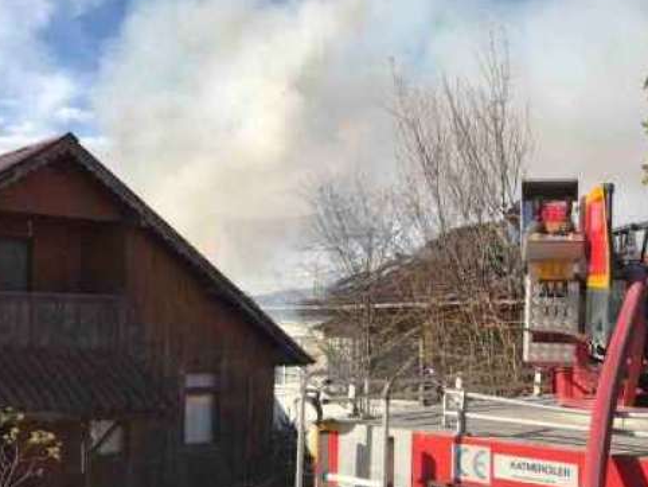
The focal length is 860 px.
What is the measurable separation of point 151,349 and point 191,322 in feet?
3.29

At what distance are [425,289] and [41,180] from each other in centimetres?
690

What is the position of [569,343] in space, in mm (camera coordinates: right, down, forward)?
(1594, 649, 5469)

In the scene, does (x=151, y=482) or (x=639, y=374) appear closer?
(x=639, y=374)

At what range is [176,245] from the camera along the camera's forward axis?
1576cm

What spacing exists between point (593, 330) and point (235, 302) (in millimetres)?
11961

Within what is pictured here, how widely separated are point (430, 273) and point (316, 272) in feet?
24.2

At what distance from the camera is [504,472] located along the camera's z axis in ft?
14.4

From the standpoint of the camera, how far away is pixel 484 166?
52.0ft

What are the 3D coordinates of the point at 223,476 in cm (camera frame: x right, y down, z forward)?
(-194, 453, 1664)

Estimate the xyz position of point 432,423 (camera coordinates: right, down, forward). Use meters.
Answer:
(0.67, 1.11, 5.26)

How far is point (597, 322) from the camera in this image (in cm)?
510

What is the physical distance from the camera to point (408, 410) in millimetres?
5946

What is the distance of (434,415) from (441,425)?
0.69 meters

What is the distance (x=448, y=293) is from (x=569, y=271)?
10.1 meters

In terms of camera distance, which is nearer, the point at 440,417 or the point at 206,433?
the point at 440,417

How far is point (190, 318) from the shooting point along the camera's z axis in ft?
53.7

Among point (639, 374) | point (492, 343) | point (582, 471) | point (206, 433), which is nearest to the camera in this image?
point (582, 471)

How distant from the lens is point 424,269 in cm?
1620

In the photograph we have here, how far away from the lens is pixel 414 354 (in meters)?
16.1

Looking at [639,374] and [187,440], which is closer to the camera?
[639,374]

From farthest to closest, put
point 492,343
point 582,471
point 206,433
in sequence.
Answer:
point 206,433 → point 492,343 → point 582,471

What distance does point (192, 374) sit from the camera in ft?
54.1
